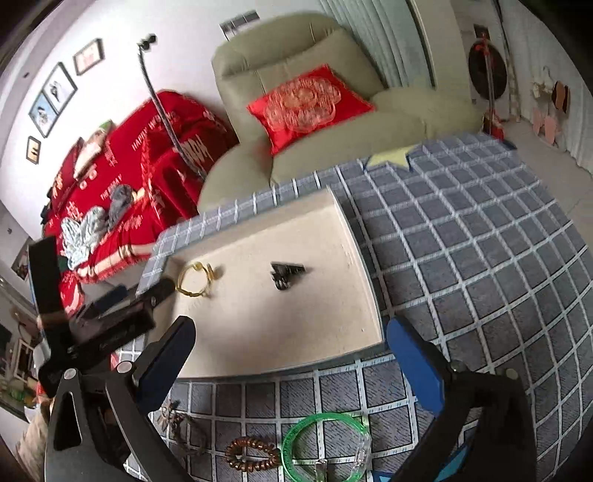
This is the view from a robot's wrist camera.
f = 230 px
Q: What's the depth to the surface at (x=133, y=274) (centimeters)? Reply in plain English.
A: I'd estimate 111.2 centimetres.
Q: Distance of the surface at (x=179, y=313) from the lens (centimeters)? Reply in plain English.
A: Close to 29.8 centimetres.
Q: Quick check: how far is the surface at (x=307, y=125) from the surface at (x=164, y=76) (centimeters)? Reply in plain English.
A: Around 125.4 centimetres.
